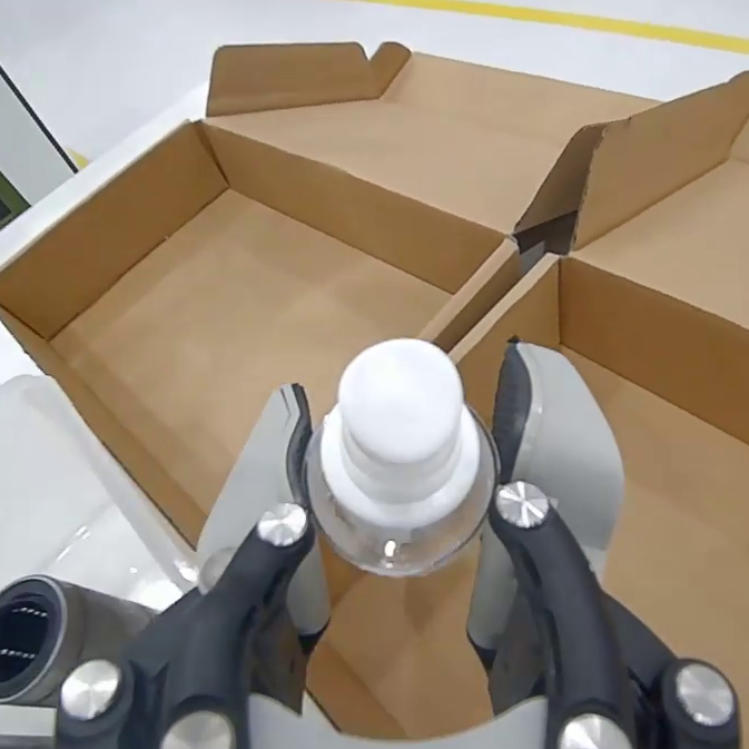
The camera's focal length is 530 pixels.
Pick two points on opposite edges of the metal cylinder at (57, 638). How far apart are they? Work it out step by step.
Actual size ≈ 4.9 cm
Edges: (38, 705), (74, 585)
Apparent size = √((74 - 38)² + (705 - 585)²) = 125 px
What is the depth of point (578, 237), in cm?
25.1
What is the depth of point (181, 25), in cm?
255.7
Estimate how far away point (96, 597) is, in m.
0.244
